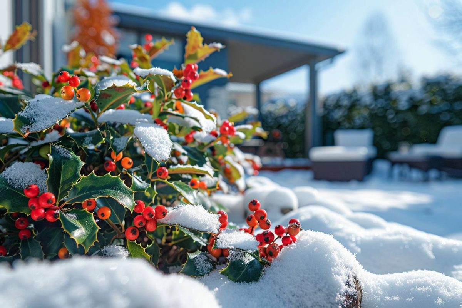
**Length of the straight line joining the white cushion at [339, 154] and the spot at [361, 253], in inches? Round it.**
141 in.

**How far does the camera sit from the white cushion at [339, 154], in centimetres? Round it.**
439 cm.

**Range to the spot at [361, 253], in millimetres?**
934 mm.

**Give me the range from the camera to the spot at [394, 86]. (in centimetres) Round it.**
609 cm.

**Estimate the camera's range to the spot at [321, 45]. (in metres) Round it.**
5.75 m.

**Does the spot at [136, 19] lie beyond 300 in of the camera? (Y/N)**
N.

